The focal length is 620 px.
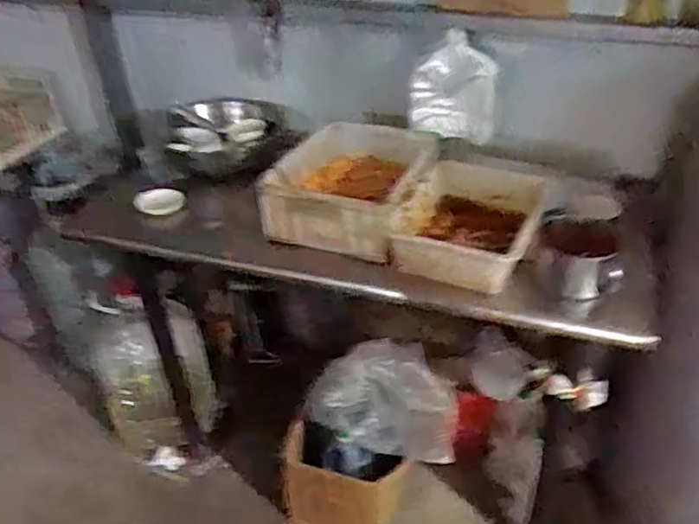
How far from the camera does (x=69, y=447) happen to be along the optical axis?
1.626 metres

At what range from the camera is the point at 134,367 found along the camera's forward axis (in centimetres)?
162.0

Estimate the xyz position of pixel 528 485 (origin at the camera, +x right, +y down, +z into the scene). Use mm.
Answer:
(394, 493, 1363)

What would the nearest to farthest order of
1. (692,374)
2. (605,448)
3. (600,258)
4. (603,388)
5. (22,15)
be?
(600,258) < (603,388) < (692,374) < (605,448) < (22,15)

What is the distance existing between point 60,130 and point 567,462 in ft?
5.056

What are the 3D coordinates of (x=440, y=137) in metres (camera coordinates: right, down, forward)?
(0.193, -0.263, 1.308)

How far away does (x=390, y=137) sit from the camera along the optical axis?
1307 millimetres

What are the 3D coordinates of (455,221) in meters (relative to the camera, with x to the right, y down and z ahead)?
(0.207, -0.079, 1.213)

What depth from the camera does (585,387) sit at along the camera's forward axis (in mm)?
1037

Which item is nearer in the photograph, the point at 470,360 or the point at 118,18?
the point at 470,360

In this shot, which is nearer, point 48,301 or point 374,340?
point 374,340

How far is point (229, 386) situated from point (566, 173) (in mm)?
972

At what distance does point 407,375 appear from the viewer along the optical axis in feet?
4.228

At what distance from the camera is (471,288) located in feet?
3.374

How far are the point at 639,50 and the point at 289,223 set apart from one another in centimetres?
72.7

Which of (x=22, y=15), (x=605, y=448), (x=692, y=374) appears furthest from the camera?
(x=22, y=15)

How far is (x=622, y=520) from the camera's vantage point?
4.182ft

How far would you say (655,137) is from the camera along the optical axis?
3.909 ft

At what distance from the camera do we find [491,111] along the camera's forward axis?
4.123 ft

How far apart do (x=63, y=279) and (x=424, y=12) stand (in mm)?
1095

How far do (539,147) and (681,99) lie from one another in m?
0.278

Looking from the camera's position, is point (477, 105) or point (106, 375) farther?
point (106, 375)

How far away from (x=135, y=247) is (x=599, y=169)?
36.46 inches
